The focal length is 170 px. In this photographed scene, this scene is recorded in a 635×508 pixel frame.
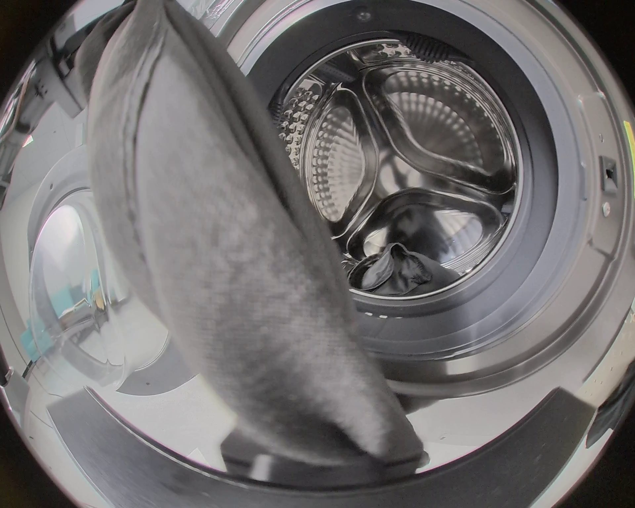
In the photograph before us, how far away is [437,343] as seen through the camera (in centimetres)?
11.8

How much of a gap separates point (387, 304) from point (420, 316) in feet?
0.157

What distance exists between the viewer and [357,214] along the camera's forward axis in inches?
16.37

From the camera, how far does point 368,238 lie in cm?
45.3

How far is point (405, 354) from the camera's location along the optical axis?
13.9 centimetres

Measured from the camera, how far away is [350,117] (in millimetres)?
332

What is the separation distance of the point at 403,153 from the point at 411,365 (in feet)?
1.164

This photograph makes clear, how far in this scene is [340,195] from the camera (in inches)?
16.81

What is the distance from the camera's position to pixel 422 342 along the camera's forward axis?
5.04 inches

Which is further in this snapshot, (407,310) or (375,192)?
(375,192)

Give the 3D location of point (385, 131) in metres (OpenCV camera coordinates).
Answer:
(0.138, -0.251, 0.292)

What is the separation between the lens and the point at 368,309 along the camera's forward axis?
21.6cm

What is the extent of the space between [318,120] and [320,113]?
0.019 m

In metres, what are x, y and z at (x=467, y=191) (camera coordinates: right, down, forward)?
(0.299, -0.125, 0.265)

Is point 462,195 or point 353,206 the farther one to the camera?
point 353,206

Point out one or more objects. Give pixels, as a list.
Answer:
- cloth [218,251]

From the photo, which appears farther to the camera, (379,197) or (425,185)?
(379,197)

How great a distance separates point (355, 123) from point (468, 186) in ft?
0.918
